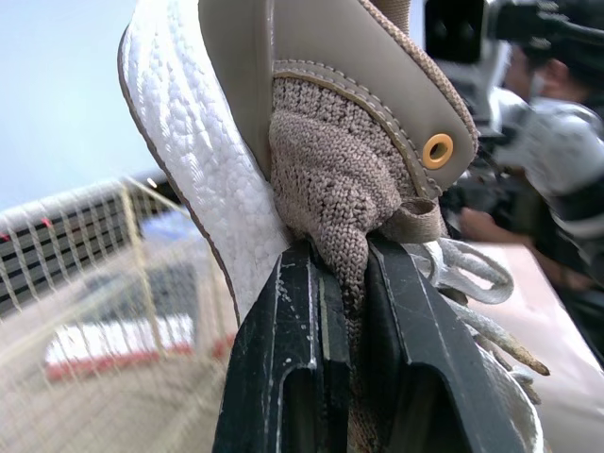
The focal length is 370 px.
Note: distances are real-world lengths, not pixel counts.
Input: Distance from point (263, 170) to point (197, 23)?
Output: 48 millimetres.
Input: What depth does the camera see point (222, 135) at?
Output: 103 millimetres.
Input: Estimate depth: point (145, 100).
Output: 108 millimetres.
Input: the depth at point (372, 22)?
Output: 82 millimetres.
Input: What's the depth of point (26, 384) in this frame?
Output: 391 millimetres.
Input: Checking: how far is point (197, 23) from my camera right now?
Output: 105 millimetres.
